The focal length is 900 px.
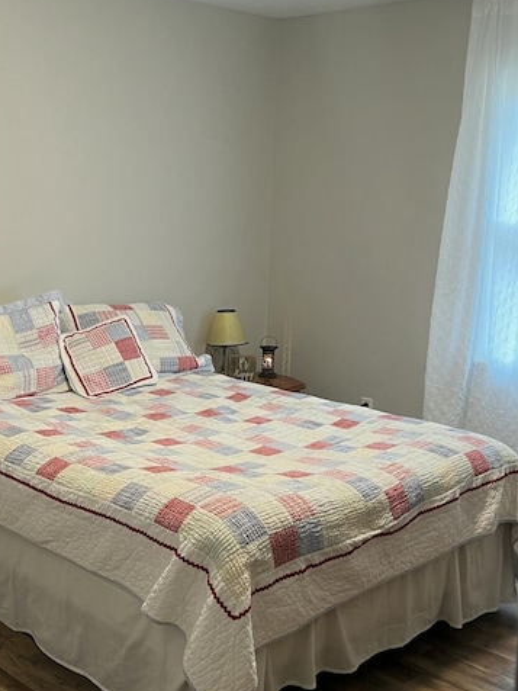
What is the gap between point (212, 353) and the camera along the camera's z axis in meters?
5.05

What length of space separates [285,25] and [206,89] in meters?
0.66

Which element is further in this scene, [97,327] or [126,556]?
[97,327]

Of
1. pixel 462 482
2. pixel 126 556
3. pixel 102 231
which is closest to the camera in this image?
pixel 126 556

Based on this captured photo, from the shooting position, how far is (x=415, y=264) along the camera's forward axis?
4.60 metres

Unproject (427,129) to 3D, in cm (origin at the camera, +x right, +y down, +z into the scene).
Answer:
(83, -106, 448)

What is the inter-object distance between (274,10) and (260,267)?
140 centimetres

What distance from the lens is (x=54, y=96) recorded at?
13.7 ft

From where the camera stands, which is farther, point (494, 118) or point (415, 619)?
point (494, 118)

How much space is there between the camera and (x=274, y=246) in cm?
527

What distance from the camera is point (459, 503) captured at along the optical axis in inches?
119

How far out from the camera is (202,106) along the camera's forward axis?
15.7 feet

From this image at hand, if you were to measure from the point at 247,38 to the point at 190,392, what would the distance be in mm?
2145

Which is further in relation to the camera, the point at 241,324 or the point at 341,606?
the point at 241,324

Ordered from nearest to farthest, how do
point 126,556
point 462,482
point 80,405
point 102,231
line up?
point 126,556
point 462,482
point 80,405
point 102,231

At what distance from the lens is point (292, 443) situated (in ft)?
10.7

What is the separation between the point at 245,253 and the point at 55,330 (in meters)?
1.56

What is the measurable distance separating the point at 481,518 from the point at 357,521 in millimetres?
658

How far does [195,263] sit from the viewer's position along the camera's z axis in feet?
16.1

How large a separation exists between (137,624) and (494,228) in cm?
257

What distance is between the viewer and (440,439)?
3.27 metres

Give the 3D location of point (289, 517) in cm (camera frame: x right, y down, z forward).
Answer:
(8, 49, 252)

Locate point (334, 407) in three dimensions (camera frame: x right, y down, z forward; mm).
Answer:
(313, 259, 3750)
